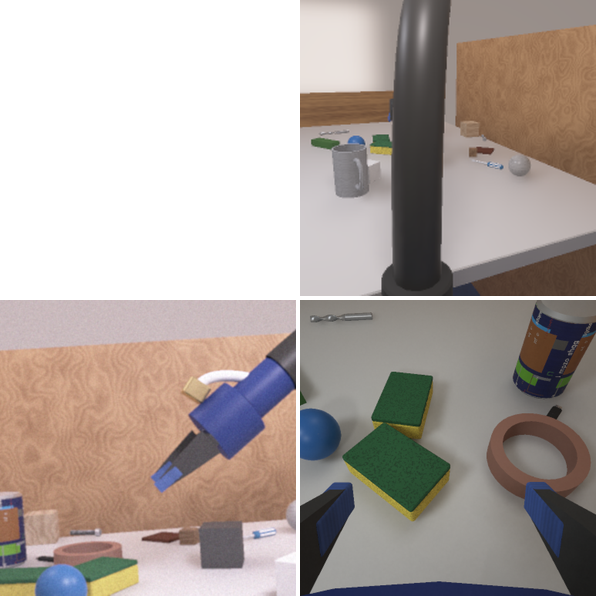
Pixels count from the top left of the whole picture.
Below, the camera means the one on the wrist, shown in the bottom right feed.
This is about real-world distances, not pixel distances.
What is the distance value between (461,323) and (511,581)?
43.3 centimetres

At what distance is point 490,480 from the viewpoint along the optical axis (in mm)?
261

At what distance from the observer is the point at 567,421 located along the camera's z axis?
0.319 m

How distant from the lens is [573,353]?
28.5 cm

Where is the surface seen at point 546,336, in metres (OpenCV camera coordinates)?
(0.110, -0.125, 0.278)

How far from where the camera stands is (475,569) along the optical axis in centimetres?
20.8

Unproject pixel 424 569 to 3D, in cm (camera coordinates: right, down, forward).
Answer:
(-2.0, 10.4, 20.5)

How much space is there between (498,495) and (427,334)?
32.5 cm

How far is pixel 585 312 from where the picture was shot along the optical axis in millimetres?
261

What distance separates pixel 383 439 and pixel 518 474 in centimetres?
14.0

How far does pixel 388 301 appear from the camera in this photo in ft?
1.672

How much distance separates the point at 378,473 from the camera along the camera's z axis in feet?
0.737

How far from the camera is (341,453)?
10.69 inches

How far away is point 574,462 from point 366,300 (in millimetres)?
513

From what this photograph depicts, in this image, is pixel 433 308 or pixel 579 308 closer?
pixel 579 308

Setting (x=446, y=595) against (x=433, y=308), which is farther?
(x=433, y=308)
